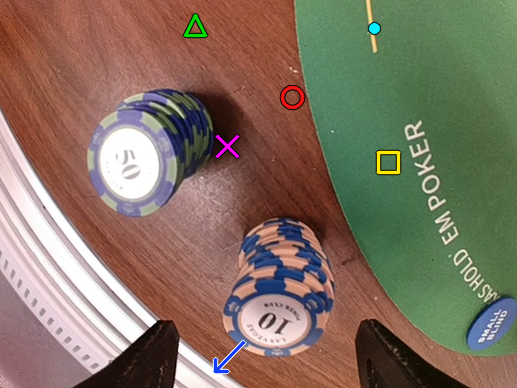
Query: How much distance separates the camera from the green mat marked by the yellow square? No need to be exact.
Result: approx. 5 inches
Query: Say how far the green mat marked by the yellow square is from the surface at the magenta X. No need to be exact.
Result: approx. 3 inches
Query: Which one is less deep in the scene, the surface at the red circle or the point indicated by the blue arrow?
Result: the surface at the red circle
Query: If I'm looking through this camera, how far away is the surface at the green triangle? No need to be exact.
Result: approx. 5 inches
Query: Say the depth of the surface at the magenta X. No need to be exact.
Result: approx. 5 inches
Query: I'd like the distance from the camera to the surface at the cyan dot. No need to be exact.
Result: approx. 4 inches
